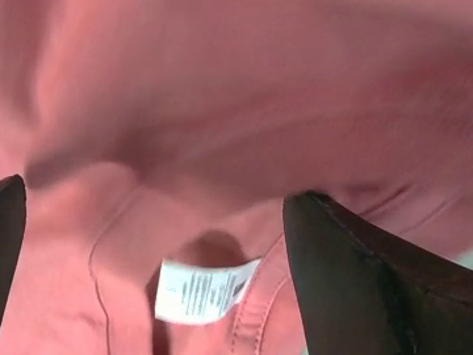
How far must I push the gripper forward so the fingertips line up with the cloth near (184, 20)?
Looking down the gripper's axis, the fingertips are behind the cloth near (184, 20) by 2.1 centimetres.
